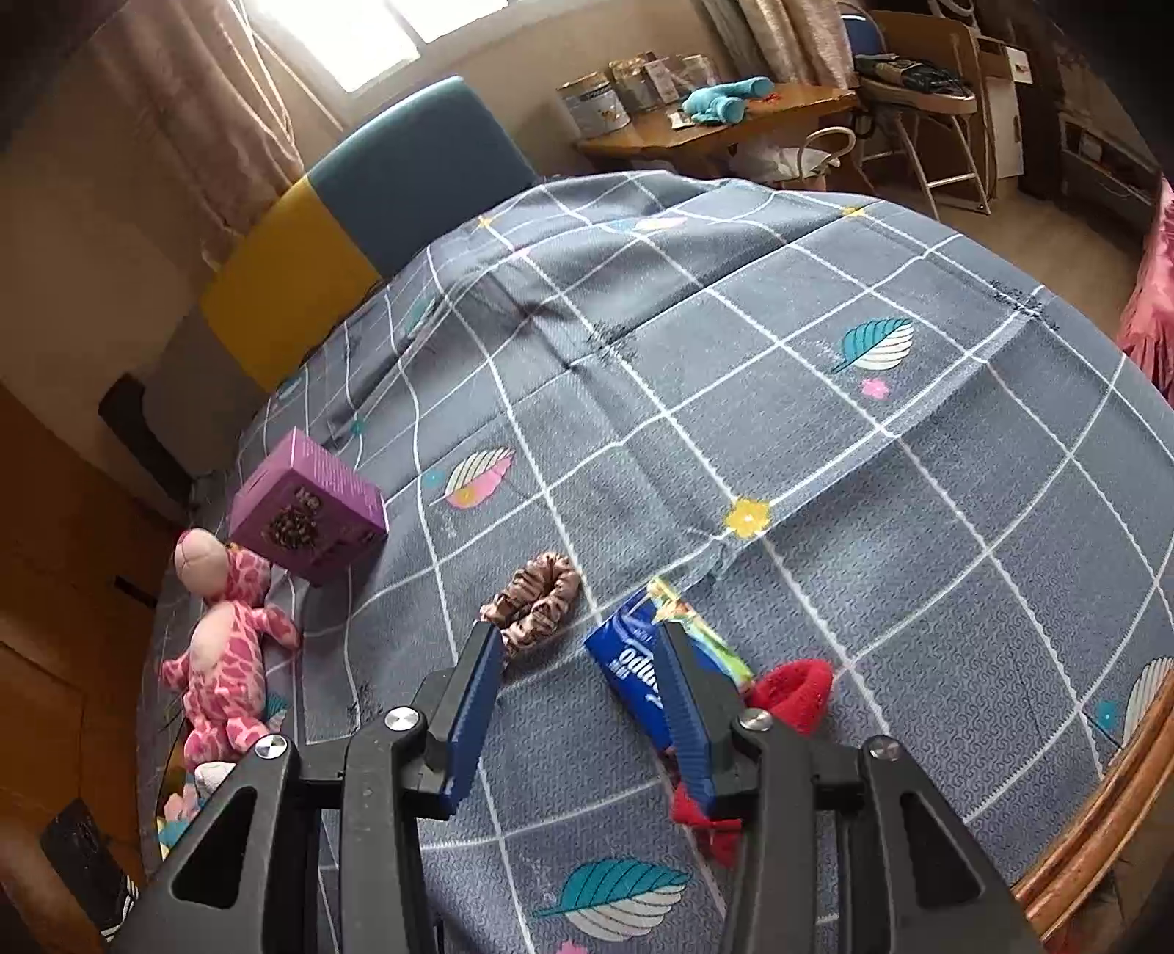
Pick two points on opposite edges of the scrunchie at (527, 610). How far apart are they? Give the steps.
Actual size ≈ 4.1 cm
Edges: (512, 578), (555, 630)
Size in the image = √((555 − 512)² + (630 − 578)²) = 67 px
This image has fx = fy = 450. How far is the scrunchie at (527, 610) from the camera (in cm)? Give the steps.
Depth = focal length × actual size ÷ size in the image = 450 × 4.1 ÷ 67 = 27.5 cm
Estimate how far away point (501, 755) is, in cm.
23.4
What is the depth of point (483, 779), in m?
0.23
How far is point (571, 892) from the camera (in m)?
0.17
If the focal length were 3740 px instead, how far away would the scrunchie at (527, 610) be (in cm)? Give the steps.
Depth = focal length × actual size ÷ size in the image = 3740 × 4.1 ÷ 67 = 228.9 cm
